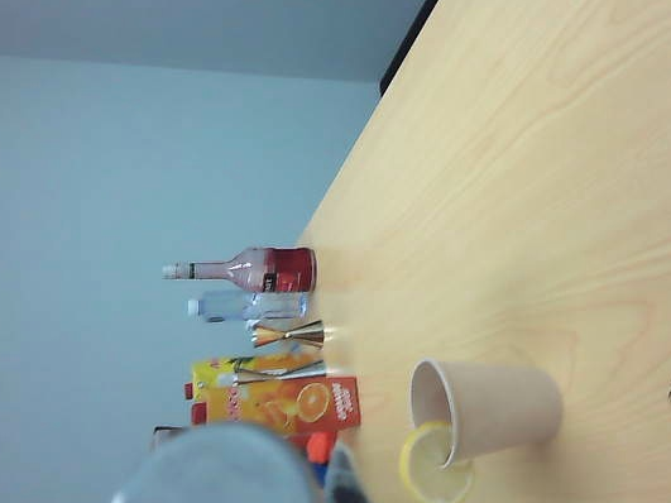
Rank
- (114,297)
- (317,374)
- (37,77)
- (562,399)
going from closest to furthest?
(562,399), (317,374), (114,297), (37,77)

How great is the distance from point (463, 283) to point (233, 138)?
1.99 metres

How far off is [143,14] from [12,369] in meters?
1.34

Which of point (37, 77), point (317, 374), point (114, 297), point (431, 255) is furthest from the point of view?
point (37, 77)

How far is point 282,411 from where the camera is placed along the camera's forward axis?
837 millimetres

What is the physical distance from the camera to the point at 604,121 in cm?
38.2

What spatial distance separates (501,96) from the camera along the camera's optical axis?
1.631ft

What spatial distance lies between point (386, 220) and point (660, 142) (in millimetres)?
441

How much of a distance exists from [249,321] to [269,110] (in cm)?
150.2

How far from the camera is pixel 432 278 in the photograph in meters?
0.63

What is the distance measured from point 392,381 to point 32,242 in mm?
1714

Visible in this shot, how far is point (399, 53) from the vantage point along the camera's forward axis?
8.473 ft

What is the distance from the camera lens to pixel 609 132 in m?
0.38

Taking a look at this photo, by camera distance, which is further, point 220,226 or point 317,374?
point 220,226

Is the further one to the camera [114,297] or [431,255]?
[114,297]

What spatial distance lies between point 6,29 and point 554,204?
7.580 ft

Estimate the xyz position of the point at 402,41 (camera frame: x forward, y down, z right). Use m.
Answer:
(2.507, -0.923, 0.294)

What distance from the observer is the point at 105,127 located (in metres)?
2.25

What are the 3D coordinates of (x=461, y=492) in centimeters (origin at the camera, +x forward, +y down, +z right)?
(41.4, 17.1, 9.0)

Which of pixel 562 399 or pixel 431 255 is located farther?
pixel 431 255

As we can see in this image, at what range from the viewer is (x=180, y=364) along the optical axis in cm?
201.3

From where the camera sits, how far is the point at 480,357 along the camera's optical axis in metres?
0.54

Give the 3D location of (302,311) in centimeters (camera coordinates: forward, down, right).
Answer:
(122.0, 12.7, -7.0)
